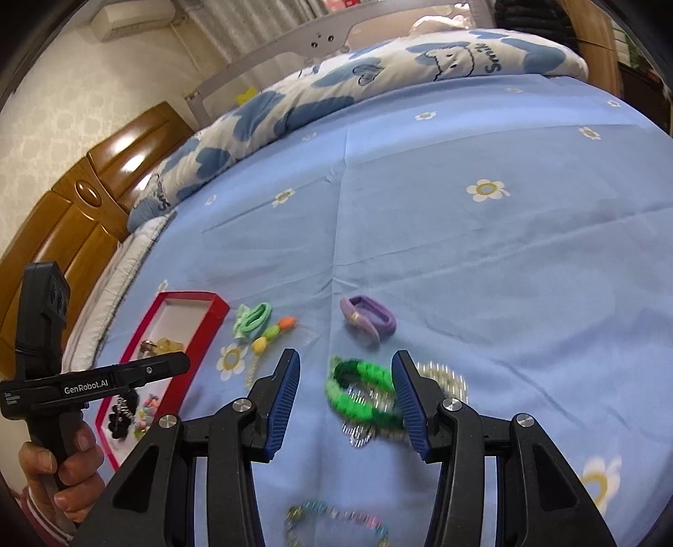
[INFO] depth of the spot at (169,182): 77.3 centimetres
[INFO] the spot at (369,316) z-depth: 20.2 centimetres
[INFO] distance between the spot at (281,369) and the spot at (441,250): 18.5 centimetres
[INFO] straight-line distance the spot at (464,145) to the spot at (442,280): 25.9 centimetres
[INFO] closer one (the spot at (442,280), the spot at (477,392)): the spot at (477,392)
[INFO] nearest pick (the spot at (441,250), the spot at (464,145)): the spot at (441,250)
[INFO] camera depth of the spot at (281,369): 10.1 centimetres
